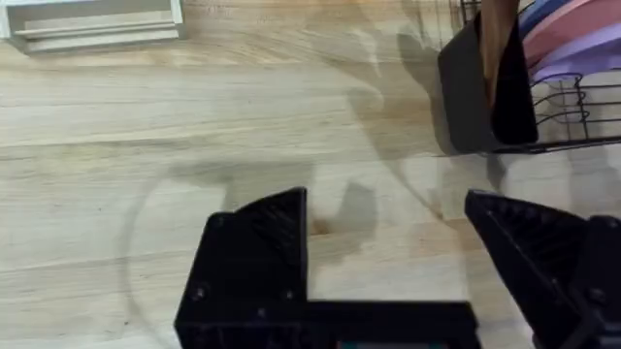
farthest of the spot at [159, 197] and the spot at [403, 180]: the spot at [403, 180]
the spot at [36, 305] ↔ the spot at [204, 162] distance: 9.4 inches
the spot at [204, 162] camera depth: 17.2 inches
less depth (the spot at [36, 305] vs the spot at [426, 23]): the spot at [36, 305]
